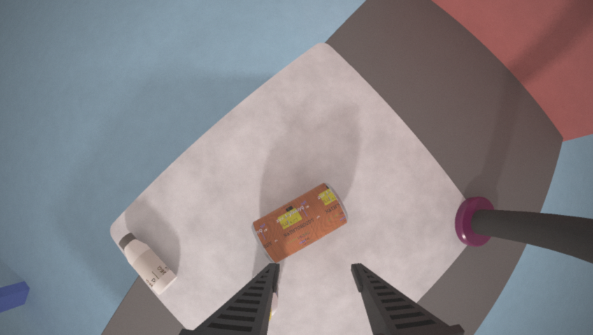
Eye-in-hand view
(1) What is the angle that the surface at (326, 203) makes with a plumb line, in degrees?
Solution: 76
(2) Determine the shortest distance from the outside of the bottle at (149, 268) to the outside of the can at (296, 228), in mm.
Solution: 148
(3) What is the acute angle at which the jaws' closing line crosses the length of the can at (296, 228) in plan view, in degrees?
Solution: 30
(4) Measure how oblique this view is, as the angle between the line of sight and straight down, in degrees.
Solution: 7
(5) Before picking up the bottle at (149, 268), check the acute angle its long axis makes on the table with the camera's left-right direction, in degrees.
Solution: 43
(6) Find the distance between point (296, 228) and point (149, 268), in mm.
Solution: 230
